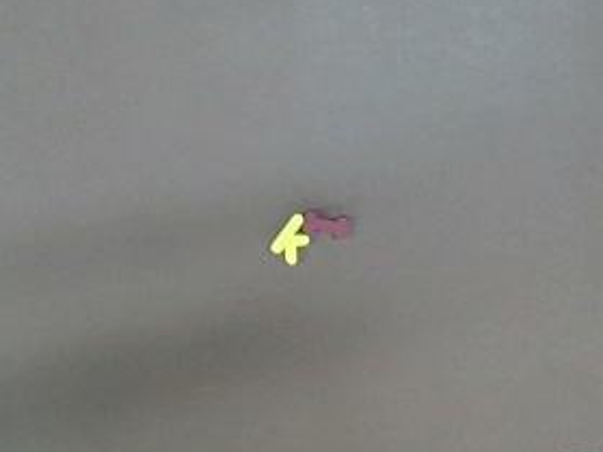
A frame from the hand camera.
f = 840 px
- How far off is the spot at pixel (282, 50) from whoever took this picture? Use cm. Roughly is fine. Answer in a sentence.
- It's 59 cm away.
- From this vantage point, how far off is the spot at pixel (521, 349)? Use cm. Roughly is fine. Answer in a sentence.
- The spot at pixel (521, 349) sits about 62 cm away.
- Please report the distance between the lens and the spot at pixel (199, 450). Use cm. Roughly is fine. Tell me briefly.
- 64 cm.
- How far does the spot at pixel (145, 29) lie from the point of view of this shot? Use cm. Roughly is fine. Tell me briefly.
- About 59 cm from the camera.
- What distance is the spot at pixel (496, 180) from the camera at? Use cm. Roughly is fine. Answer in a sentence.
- The depth is 60 cm.
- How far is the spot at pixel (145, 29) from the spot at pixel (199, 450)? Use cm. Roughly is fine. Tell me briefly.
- Estimated: 31 cm.
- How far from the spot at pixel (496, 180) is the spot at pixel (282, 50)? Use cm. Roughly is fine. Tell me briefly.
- Best guess: 18 cm.
